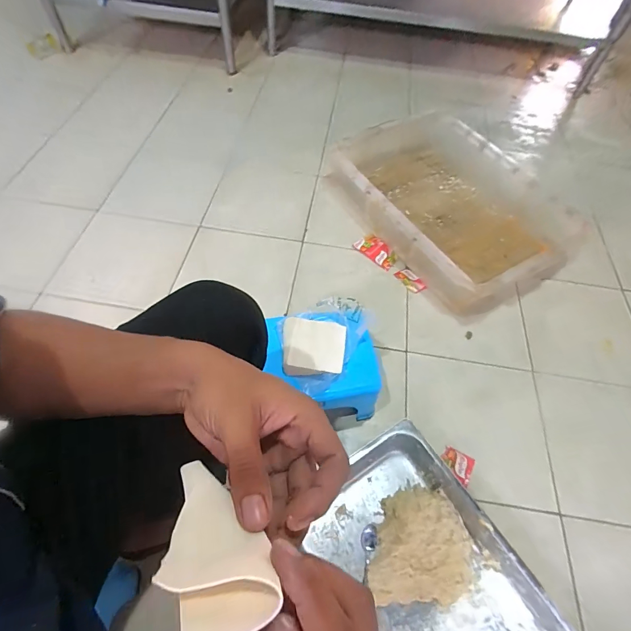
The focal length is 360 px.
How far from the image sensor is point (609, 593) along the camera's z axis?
0.648 m

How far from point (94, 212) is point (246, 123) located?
590 millimetres

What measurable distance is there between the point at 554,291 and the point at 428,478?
2.162 ft

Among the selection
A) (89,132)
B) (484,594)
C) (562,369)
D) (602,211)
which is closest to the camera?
(484,594)

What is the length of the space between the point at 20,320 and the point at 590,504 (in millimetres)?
975

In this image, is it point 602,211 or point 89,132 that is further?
point 602,211

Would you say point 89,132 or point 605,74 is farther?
point 605,74

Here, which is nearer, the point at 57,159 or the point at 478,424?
the point at 478,424

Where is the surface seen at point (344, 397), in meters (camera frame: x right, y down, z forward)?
(0.053, 0.150, 0.664)

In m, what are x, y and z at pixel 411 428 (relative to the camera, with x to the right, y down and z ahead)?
(0.186, 0.220, 0.707)

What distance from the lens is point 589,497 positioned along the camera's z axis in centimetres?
73.3

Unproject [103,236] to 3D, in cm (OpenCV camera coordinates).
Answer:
(-59.2, -22.1, 101.5)

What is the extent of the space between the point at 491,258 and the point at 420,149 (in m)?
0.470

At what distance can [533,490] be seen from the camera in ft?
2.404

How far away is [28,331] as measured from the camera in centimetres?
30.9

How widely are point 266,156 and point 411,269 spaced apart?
61.4cm

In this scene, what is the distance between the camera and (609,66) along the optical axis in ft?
5.765

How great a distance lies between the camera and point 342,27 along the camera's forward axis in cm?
161.5

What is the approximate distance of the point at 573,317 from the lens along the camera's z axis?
0.978 metres

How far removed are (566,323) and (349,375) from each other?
2.241ft

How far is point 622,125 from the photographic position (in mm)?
1406

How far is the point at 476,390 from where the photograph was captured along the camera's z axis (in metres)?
0.846

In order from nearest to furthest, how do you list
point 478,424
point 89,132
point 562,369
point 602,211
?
point 478,424, point 562,369, point 89,132, point 602,211
